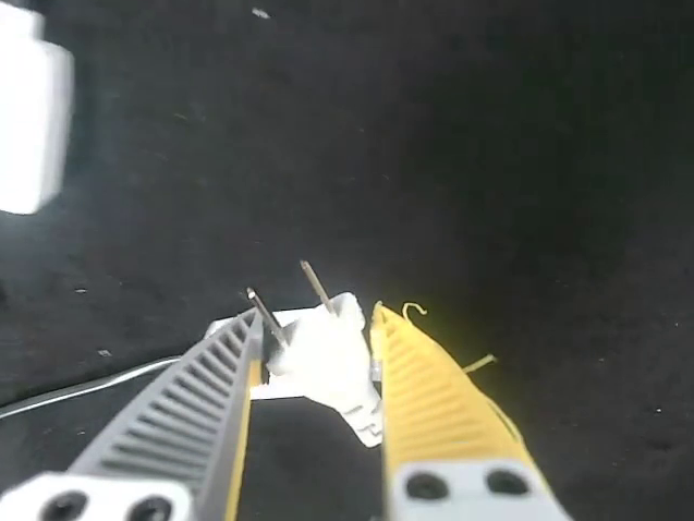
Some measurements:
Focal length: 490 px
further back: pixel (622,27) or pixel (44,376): pixel (44,376)
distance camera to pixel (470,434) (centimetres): 8.9
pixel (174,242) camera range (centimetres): 18.2
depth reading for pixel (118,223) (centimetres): 17.8
